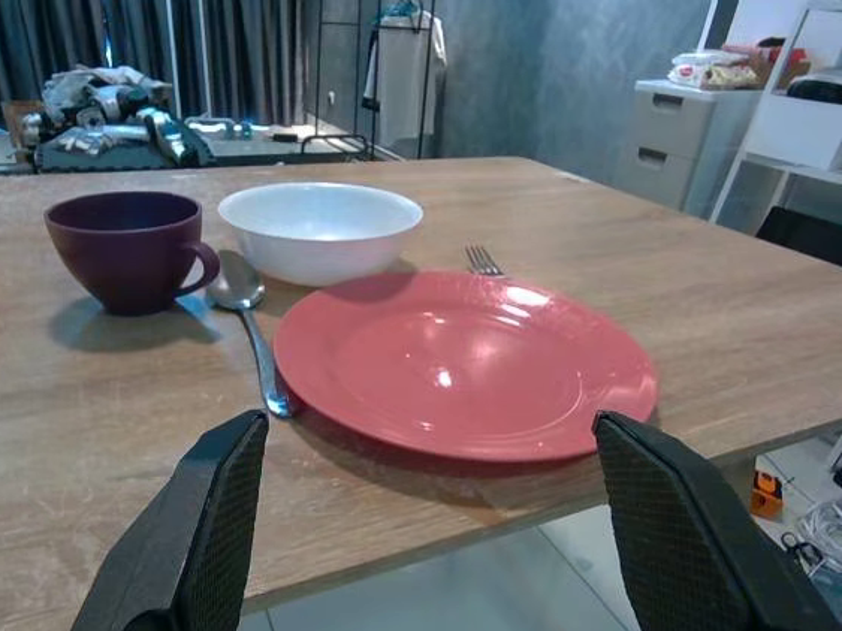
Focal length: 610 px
Looking at the spoon at <238, 290> and the dark cup at <129, 245>, the camera sits closer to the dark cup.
For the dark cup at <129, 245>, the width is 3.3 inches.
